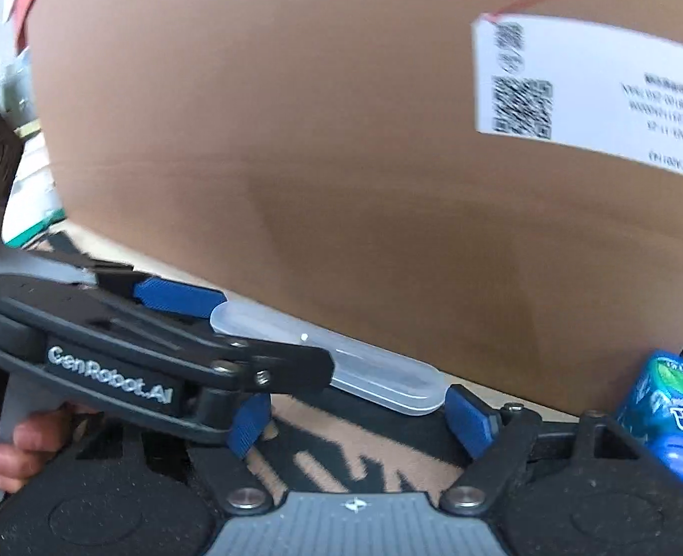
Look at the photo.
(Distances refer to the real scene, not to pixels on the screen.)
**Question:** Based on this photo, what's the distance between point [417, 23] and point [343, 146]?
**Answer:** Looks like 6.1 centimetres.

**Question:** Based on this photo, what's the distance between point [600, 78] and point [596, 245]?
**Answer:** Looks like 6.1 centimetres.

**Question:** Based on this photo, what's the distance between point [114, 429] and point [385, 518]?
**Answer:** Looks like 7.4 centimetres.

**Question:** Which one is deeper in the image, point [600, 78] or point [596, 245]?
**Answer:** I think point [596, 245].

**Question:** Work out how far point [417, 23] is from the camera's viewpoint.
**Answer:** Somewhere near 10.8 centimetres.

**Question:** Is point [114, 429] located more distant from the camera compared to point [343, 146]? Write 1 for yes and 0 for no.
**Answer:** 0

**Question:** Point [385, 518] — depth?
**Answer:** Its depth is about 5.0 centimetres.

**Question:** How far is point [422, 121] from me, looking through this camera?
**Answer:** About 12.9 centimetres.

